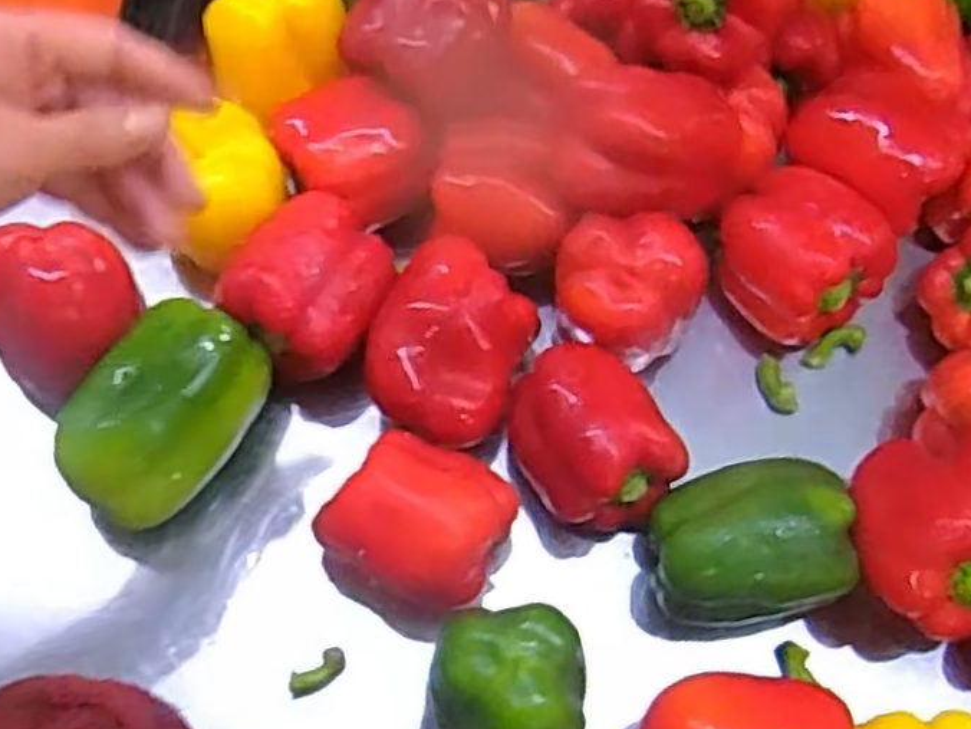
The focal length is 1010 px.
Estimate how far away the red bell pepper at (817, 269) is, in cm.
56.1
